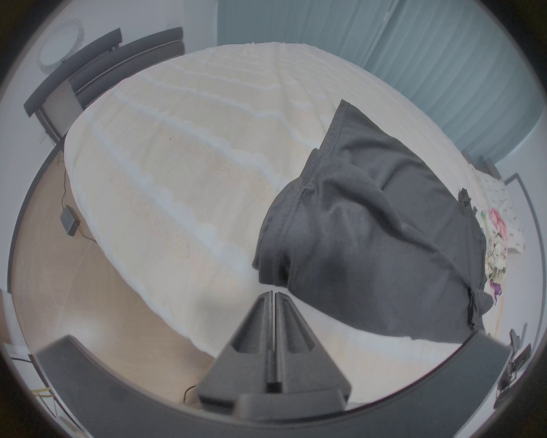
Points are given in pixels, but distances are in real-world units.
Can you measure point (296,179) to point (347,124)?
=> 13.8 centimetres
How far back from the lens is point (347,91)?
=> 27.4 centimetres
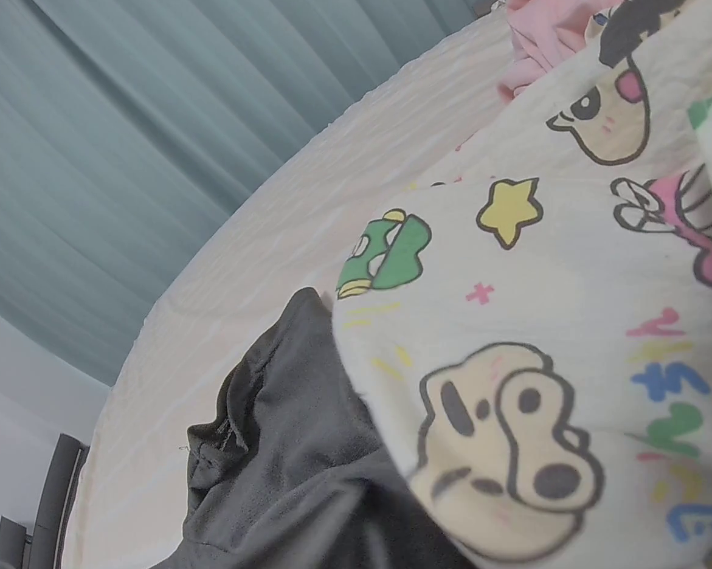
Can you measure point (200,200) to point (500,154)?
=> 147.2 centimetres
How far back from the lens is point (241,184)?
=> 131.9 centimetres
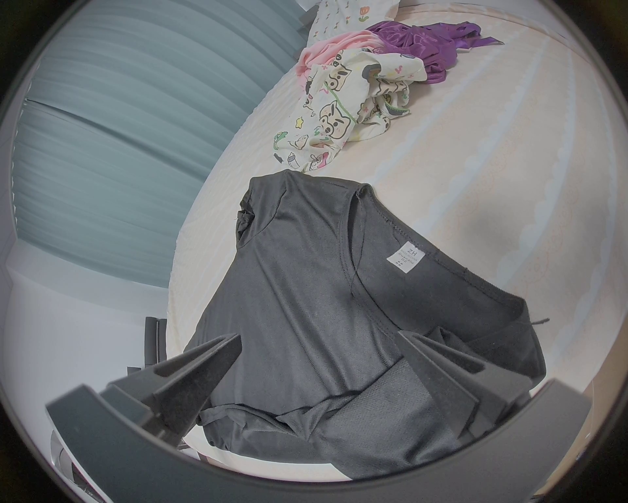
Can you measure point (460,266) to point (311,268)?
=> 14.7 centimetres
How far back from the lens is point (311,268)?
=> 19.5 centimetres
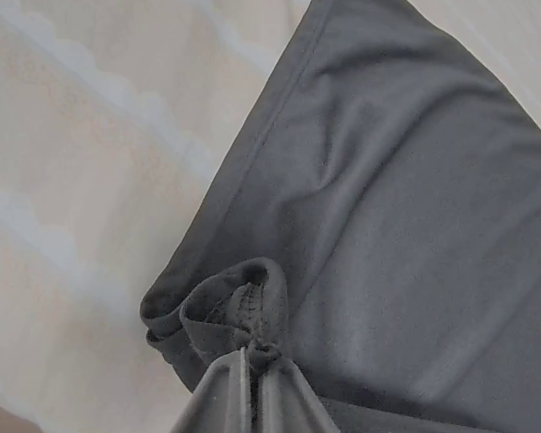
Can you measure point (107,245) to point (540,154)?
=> 40.7 centimetres
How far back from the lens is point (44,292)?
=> 13.3 centimetres
